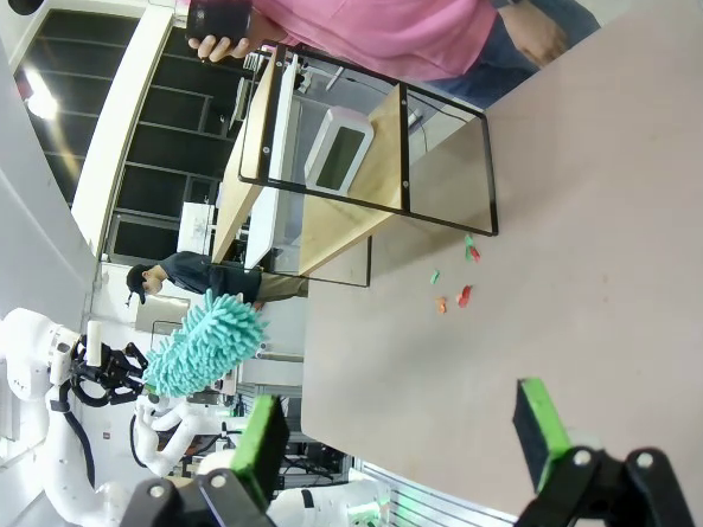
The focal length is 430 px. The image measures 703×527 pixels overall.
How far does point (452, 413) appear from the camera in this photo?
1.931 ft

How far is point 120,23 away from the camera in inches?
178.95

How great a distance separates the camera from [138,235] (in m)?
4.539

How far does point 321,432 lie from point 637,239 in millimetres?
879

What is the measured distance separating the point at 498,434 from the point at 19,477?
3612 millimetres

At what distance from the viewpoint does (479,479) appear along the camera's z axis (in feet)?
1.654

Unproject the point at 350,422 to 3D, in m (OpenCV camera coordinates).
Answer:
(-0.003, 0.348, 0.900)

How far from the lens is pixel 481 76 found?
73.0cm

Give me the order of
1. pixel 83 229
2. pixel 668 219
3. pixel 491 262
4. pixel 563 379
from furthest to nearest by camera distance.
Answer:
1. pixel 83 229
2. pixel 491 262
3. pixel 563 379
4. pixel 668 219

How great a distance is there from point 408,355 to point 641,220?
46.0 centimetres

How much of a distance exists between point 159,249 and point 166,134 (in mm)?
1391

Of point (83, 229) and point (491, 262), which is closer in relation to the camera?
point (491, 262)

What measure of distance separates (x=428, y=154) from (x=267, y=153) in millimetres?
397

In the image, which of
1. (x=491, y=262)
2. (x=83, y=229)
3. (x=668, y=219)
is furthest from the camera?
(x=83, y=229)

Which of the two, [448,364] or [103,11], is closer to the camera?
[448,364]

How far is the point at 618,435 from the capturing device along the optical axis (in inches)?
13.44

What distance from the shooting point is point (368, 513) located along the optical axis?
3.492 ft

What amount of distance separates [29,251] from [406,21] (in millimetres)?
3326

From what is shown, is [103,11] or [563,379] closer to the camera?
[563,379]

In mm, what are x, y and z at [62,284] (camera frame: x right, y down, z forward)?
(-2779, 188, 3483)

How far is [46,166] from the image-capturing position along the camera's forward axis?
2739 mm

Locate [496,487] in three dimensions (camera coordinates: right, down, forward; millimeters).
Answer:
(183, 283, 472)

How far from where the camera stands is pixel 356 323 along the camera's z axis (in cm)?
94.6
